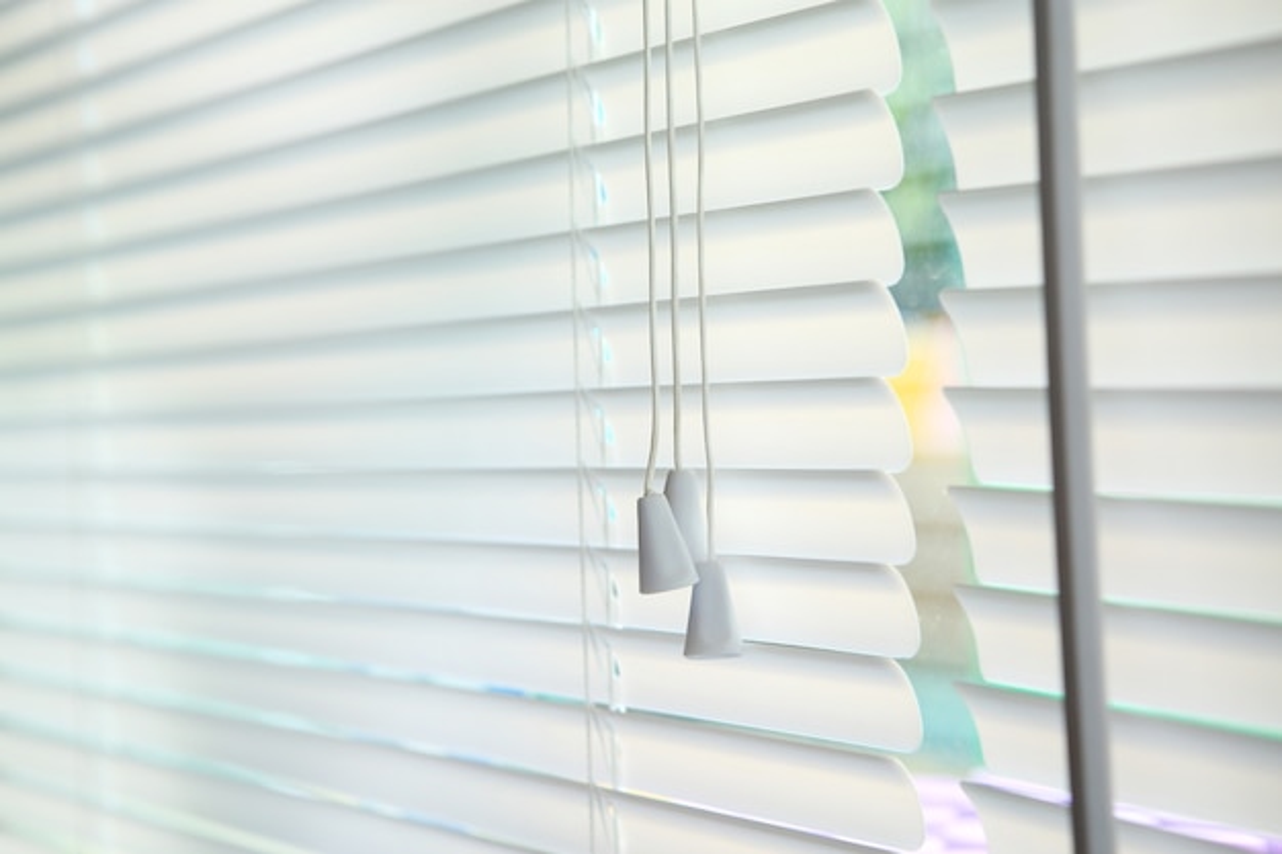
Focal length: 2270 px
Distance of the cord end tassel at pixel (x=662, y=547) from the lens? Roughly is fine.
62 cm or so.
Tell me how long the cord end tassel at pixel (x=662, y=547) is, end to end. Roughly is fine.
I'd put the cord end tassel at pixel (x=662, y=547) at 3 cm.
